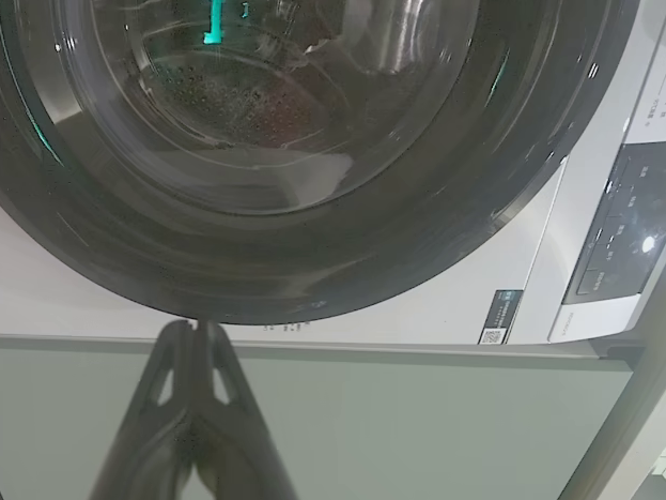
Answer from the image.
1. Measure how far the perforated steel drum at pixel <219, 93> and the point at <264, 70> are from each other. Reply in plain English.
The actual distance between the perforated steel drum at pixel <219, 93> and the point at <264, 70> is close to 0.04 m.
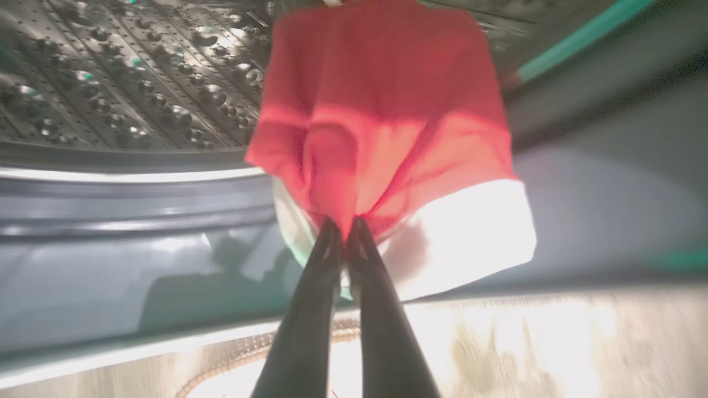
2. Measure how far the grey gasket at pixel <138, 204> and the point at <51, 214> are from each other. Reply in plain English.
The actual distance between the grey gasket at pixel <138, 204> and the point at <51, 214> is close to 0.04 m.
